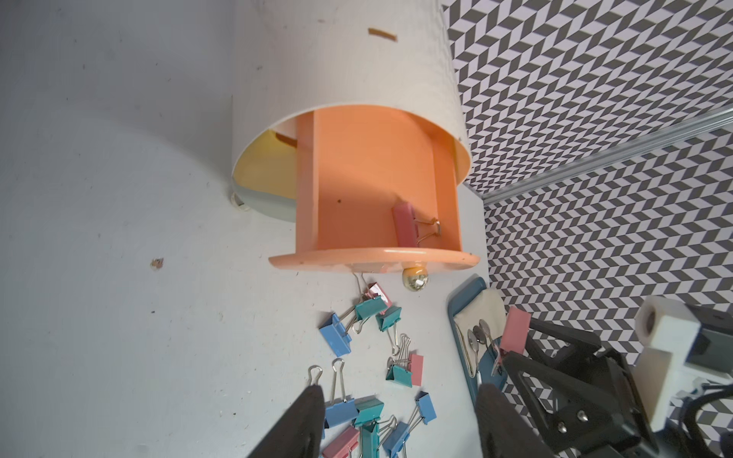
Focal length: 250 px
- With scissors working down from the picture's top, which of the teal clip located at column 370, row 407 or the blue clip located at column 334, row 333 do they reach first?
- the blue clip
- Which word, right or left, makes 'the pink clip located at column 416, row 360 is not to the ___ of the gripper' true from the camera's view?
- left
